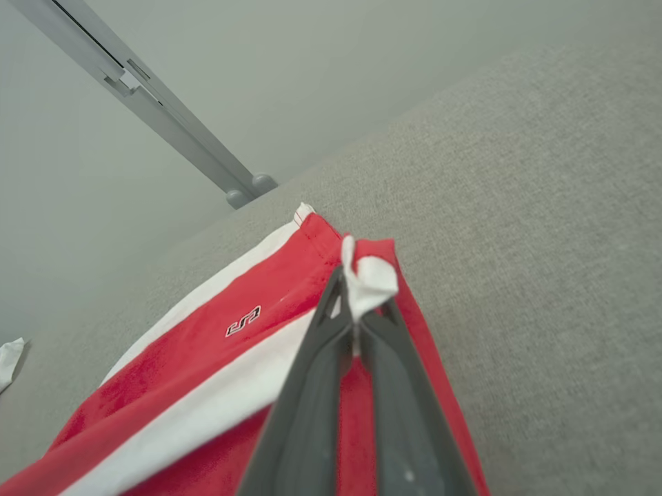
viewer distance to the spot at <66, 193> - 66 centimetres
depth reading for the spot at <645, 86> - 19 centimetres
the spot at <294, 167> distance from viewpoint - 67 centimetres
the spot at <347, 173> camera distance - 30 centimetres
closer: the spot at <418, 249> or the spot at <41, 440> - The spot at <418, 249>
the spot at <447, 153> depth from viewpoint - 24 centimetres
